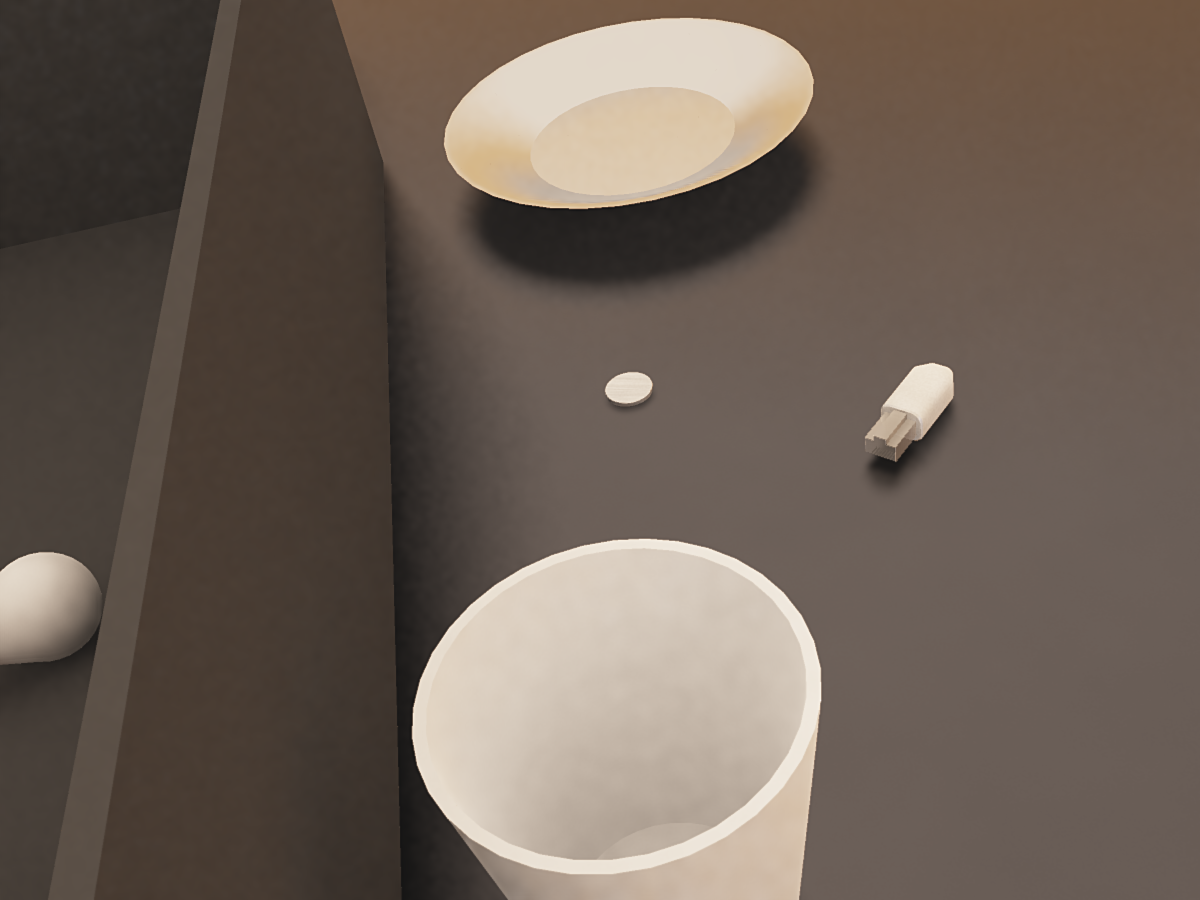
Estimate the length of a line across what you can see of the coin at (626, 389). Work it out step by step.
Actual span ≈ 1.8 cm
Edge pixels: (606, 396), (651, 382)
Span in pixels = √((651 - 606)² + (396 - 382)²) = 47 px
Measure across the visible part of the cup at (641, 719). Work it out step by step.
Actual span ≈ 8.7 cm
Edge pixels: (413, 719), (818, 719)
Span in pixels = 818 - 413 = 405 px
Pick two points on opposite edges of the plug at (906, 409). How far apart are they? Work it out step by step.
Actual span ≈ 1.7 cm
Edge pixels: (890, 396), (929, 427)
Span in pixels = √((929 - 890)² + (427 - 396)²) = 50 px
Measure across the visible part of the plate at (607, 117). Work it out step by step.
Actual span ≈ 17.3 cm
Edge pixels: (445, 147), (812, 80)
Span in pixels = √((812 - 445)² + (147 - 80)²) = 373 px
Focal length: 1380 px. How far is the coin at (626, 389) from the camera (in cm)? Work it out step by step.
Distance = focal length · actual span / span in pixels = 1380 · 1.8 / 47 = 52.9 cm
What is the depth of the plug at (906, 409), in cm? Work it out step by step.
Distance = focal length · actual span / span in pixels = 1380 · 1.7 / 50 = 46.9 cm
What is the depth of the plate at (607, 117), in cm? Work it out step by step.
Distance = focal length · actual span / span in pixels = 1380 · 17.3 / 373 = 64.0 cm
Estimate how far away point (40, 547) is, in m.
0.513
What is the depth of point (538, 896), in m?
0.280
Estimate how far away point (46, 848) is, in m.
0.410
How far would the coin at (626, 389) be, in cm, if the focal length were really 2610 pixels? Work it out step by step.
Distance = focal length · actual span / span in pixels = 2610 · 1.8 / 47 = 100.0 cm
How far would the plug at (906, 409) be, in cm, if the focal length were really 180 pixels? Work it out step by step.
Distance = focal length · actual span / span in pixels = 180 · 1.7 / 50 = 6.1 cm
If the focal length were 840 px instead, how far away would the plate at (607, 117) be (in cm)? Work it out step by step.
Distance = focal length · actual span / span in pixels = 840 · 17.3 / 373 = 39.0 cm
